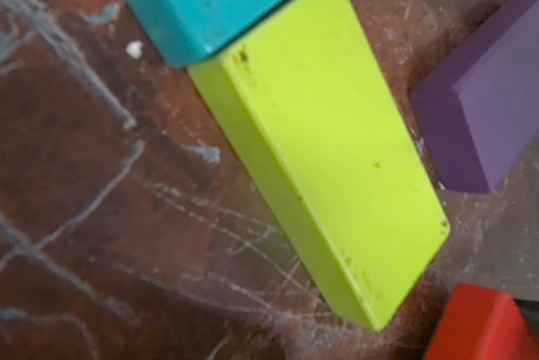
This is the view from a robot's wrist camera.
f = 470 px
Could a parallel gripper set to 2 centimeters close around the yellow bar located at (x=293, y=89)? (Y/N) N
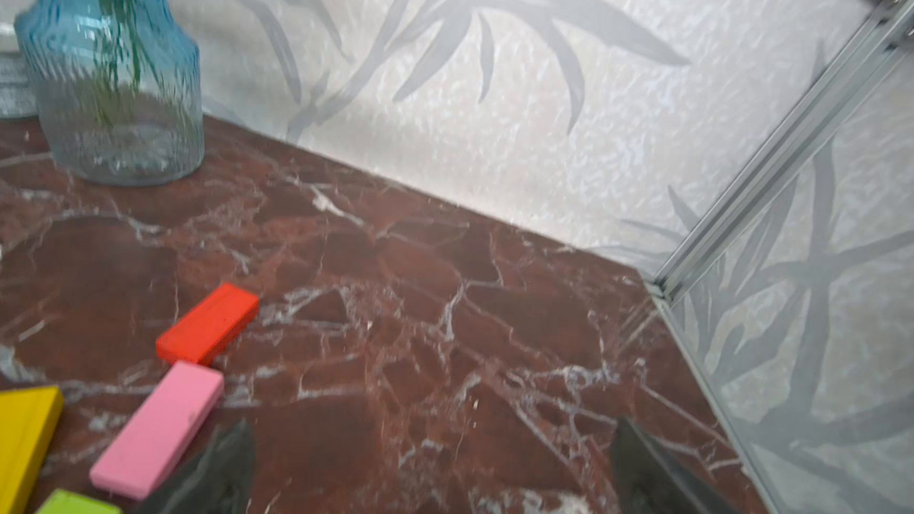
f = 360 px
Could a parallel gripper set to 2 centimeters close around the pink bar? (Y/N) N
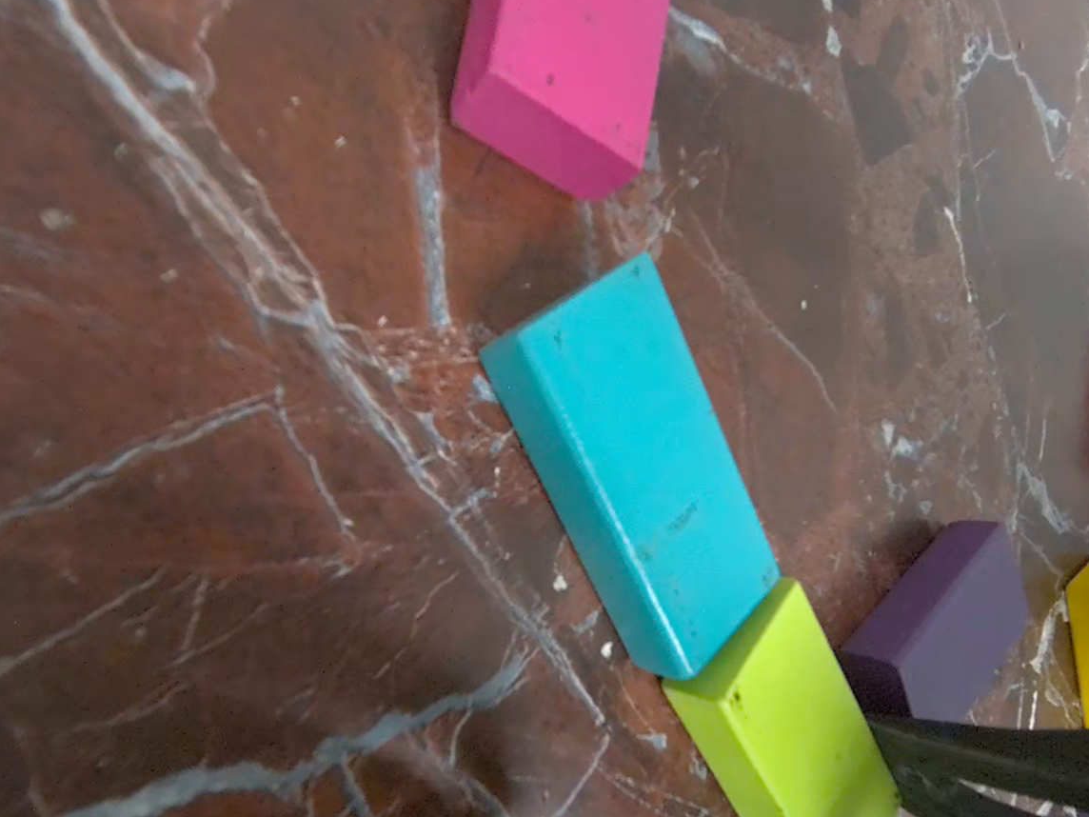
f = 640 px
Could a parallel gripper set to 2 centimeters close around the teal block? (Y/N) N
